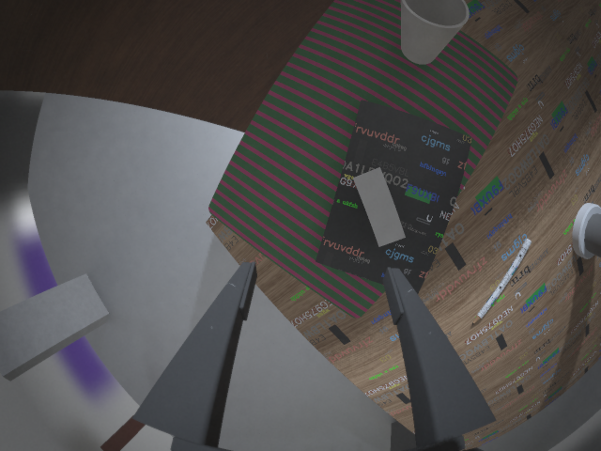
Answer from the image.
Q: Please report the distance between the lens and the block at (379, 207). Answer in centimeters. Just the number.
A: 24.2
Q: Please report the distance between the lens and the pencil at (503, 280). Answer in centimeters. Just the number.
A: 23.7
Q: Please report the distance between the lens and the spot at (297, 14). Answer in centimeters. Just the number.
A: 47.5
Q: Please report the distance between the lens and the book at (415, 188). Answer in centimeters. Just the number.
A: 24.7
